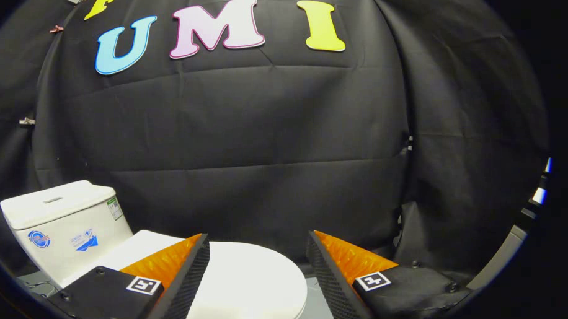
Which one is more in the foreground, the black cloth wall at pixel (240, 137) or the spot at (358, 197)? black cloth wall at pixel (240, 137)
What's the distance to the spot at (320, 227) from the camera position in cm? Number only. 74.7
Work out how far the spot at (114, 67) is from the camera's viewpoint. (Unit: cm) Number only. 51.6
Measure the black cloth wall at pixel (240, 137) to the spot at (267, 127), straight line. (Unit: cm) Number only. 9.8
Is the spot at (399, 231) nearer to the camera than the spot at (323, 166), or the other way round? spot at (323, 166)
